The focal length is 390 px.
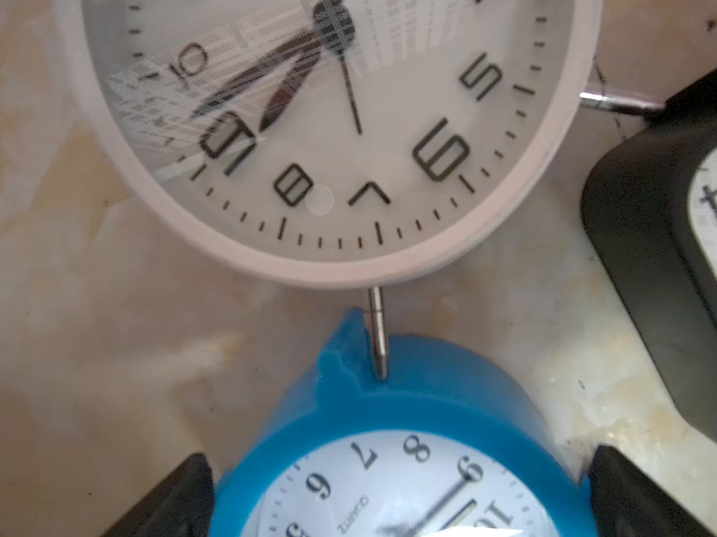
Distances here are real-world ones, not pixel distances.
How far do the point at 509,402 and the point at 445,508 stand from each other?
0.102 feet

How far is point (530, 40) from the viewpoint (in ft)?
0.25

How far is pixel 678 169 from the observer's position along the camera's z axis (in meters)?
0.08

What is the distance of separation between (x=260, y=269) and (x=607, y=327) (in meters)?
0.11

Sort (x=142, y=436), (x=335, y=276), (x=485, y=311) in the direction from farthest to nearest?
(x=142, y=436) > (x=485, y=311) > (x=335, y=276)

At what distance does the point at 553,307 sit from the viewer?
12.3 centimetres

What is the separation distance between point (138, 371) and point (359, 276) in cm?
10.6

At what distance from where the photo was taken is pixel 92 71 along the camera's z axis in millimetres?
78

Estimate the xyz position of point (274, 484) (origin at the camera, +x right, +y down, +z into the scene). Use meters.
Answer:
(-0.021, 0.052, 0.106)

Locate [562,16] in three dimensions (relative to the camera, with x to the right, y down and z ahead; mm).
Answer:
(39, -45, 71)

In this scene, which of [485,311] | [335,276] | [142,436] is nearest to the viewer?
[335,276]

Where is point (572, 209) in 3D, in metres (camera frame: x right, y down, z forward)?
(0.068, -0.018, 0.118)

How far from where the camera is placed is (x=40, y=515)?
156 millimetres

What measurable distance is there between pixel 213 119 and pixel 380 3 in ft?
0.14

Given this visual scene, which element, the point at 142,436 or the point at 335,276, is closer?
the point at 335,276

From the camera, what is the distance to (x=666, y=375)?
116mm

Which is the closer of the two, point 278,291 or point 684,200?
point 684,200

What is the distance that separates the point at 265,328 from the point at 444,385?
0.07 meters

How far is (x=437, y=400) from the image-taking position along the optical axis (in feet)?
0.30

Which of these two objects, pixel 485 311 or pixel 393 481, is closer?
pixel 393 481

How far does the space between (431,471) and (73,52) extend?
11.6cm

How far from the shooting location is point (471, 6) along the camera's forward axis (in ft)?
0.25

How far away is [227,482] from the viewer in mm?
100
